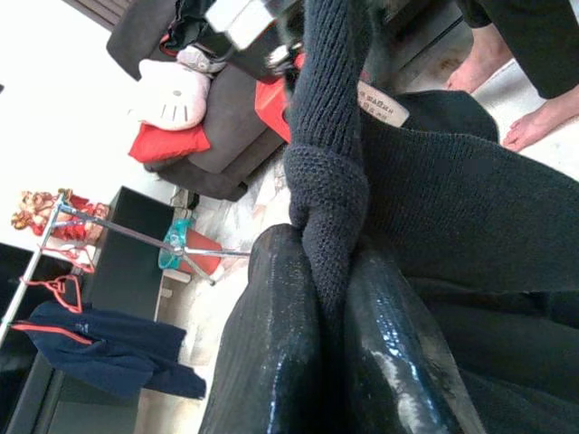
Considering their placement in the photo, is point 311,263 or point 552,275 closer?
point 311,263

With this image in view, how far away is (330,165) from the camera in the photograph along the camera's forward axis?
0.069 metres

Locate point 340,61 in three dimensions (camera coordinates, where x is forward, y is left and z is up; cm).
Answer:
(7.2, -0.9, 3.0)

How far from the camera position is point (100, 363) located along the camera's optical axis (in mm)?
1040

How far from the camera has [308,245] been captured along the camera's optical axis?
0.228ft

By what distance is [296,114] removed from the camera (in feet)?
0.247

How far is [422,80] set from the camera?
1140 mm

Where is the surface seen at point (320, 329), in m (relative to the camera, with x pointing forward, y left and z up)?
(0.061, -0.005, -0.019)

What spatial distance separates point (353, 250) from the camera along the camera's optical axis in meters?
0.071

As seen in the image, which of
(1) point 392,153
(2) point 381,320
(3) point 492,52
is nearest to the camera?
(2) point 381,320

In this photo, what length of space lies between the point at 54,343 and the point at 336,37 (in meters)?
1.229

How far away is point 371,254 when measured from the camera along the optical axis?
0.070 meters

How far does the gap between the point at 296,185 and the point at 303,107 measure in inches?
0.63

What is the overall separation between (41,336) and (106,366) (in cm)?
19.4

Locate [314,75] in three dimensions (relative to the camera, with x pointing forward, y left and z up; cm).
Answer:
(7.3, -0.4, 2.8)

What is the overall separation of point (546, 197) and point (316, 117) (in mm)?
77

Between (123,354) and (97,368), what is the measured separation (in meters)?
0.076

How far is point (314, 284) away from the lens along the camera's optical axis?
0.065m

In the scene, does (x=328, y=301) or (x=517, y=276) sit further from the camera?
(x=517, y=276)

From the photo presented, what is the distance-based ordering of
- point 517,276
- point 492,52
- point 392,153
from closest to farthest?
point 392,153, point 517,276, point 492,52

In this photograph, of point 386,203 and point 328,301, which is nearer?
point 328,301

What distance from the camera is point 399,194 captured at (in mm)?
97
